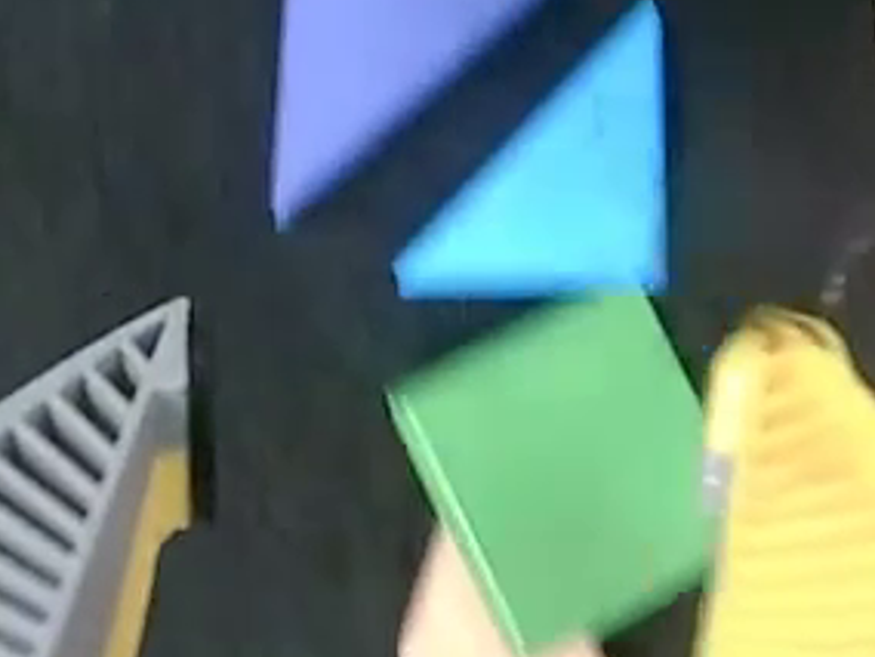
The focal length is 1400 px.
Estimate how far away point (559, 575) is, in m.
0.16
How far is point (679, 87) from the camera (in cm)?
17.8
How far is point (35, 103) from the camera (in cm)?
19.1
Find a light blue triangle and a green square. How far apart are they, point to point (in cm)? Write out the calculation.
Light blue triangle: at (559, 217), depth ≈ 17.3 cm
Green square: at (559, 433), depth ≈ 16.6 cm
Gap in the image plane ≈ 2.5 cm
Depth gap = 17.3 - 16.6 = 0.7 cm
Total distance = √(gap in the image plane² + depth gap²) = √(2.5² + 0.7²) = 2.6 cm
